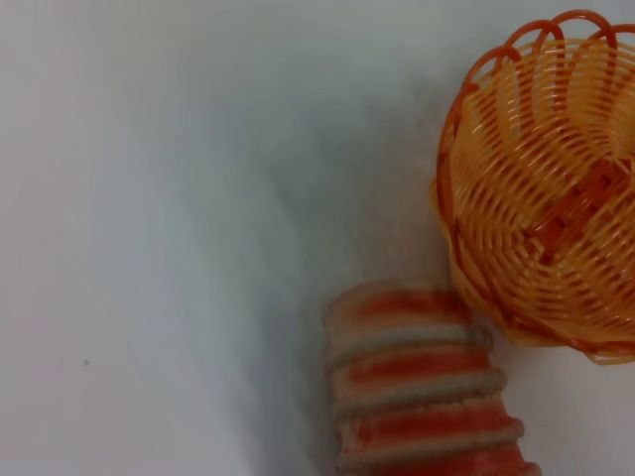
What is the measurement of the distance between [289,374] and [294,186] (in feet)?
0.245

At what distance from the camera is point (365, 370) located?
18.6 cm

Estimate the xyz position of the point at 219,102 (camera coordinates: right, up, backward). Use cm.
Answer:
(-3.7, 5.6, -24.6)

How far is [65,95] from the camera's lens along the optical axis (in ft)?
0.743

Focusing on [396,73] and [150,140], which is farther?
[396,73]

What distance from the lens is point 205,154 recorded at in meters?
0.234

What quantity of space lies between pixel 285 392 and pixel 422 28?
0.193 metres

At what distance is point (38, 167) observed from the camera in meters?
0.212

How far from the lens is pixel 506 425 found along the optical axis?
18.6cm

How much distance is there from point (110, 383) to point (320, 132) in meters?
0.130

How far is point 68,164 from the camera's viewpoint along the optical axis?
0.707 feet

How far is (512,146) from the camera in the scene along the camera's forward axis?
263mm

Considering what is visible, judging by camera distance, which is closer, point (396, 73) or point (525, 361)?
point (525, 361)

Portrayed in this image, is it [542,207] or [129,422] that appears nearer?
[129,422]

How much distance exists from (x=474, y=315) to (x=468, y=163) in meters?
0.071

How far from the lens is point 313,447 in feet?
0.660

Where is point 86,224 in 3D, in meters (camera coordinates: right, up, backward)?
(-0.077, 0.006, -0.209)

